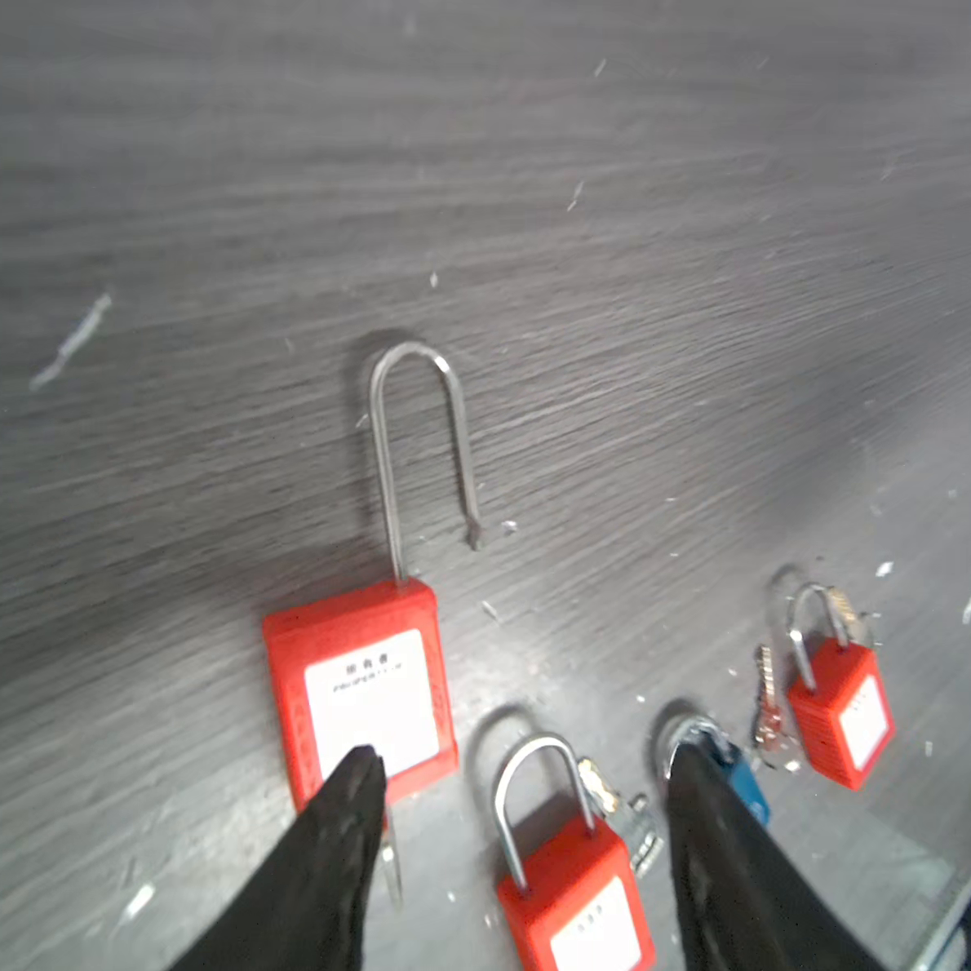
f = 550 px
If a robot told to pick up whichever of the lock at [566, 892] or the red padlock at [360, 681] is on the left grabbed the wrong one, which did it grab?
the lock

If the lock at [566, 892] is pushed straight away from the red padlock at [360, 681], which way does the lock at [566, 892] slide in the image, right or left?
right

